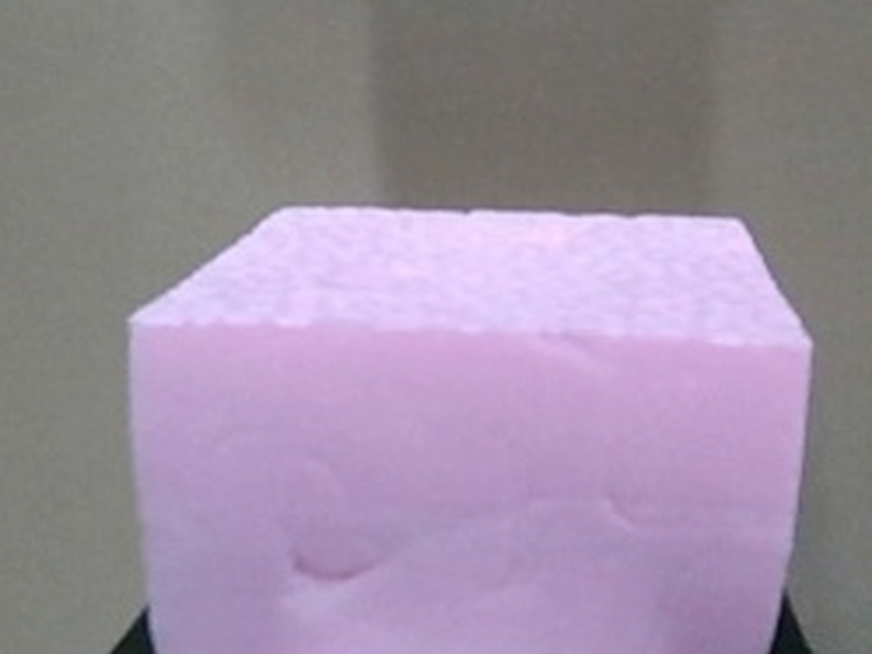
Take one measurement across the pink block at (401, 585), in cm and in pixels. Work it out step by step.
Real size ~ 5.7 cm
Opposite edges: (148, 585), (782, 585)
Size in the image = 782 - 148 = 634 px
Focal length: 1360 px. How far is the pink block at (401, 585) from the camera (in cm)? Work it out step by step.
Distance = focal length * real size / size in the image = 1360 * 5.7 / 634 = 12.2 cm
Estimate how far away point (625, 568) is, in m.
0.120
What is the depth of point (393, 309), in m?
0.124
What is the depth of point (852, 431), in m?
0.253
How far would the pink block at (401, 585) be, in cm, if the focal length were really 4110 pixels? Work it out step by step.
Distance = focal length * real size / size in the image = 4110 * 5.7 / 634 = 37.0 cm
